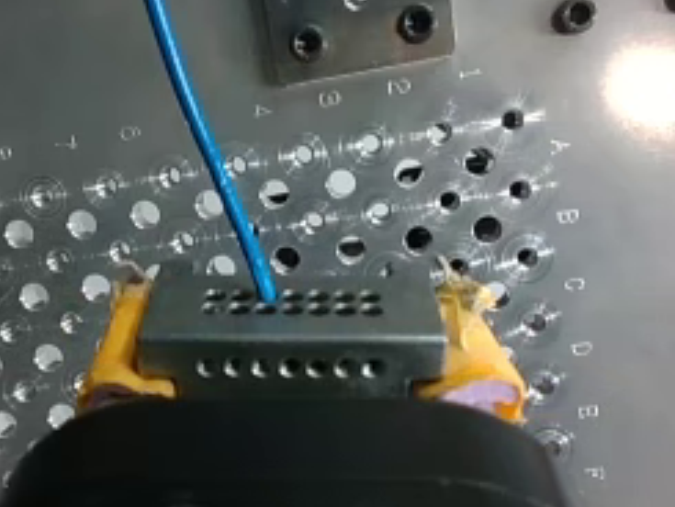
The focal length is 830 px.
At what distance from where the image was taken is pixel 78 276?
0.841ft

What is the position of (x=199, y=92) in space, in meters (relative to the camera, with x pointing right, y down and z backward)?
(-0.041, -0.048, -0.248)

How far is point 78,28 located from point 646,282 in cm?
18.9

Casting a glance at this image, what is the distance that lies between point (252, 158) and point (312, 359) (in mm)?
146

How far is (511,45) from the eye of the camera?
0.818ft

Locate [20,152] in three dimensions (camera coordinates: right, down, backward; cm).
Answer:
(-9.7, -3.1, -25.0)

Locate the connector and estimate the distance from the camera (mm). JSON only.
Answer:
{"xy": [290, 321], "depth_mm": 115}

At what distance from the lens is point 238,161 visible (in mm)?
252

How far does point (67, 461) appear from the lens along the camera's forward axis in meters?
0.08

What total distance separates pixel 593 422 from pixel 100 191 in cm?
17.4

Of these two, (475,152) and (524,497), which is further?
(475,152)

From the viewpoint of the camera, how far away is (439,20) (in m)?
0.24

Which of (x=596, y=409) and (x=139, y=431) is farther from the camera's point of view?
(x=596, y=409)

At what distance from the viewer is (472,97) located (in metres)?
0.25

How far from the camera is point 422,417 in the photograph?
0.09 m

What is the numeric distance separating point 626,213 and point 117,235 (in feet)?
0.52

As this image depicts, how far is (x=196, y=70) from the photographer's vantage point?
24.7 cm
